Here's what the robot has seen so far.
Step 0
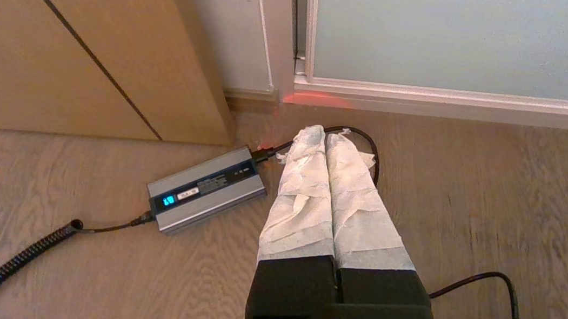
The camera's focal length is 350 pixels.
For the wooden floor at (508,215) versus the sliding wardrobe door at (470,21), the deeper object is the wooden floor.
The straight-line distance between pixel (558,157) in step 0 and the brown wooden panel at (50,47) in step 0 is 95.3 centimetres.
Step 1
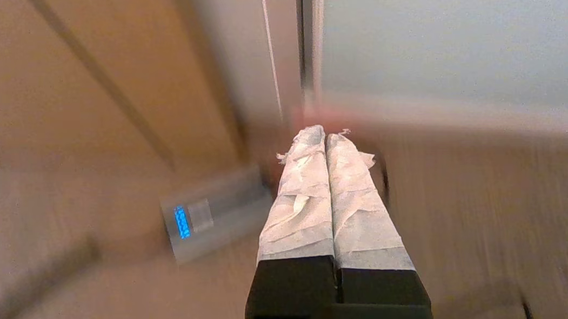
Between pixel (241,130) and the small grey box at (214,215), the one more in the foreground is the small grey box at (214,215).
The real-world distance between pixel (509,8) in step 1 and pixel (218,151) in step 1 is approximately 52.9 centimetres.
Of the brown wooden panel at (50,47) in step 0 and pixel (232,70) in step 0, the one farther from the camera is pixel (232,70) in step 0.
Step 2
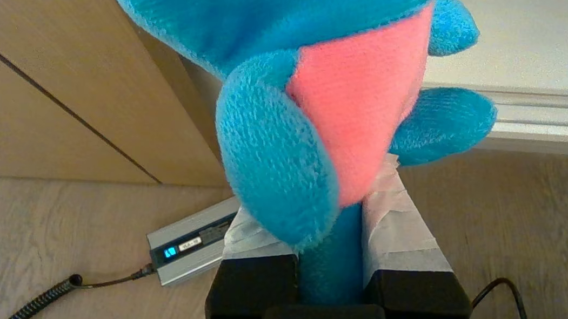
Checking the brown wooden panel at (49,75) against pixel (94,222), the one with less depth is the brown wooden panel at (49,75).
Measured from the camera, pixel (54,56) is 34.2 centimetres away.
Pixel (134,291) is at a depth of 65.8 centimetres.
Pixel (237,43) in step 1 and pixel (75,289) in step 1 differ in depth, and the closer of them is pixel (237,43) in step 1.
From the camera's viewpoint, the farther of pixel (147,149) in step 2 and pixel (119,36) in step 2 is pixel (147,149) in step 2.
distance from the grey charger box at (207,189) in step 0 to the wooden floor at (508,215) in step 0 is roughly 59.7 centimetres
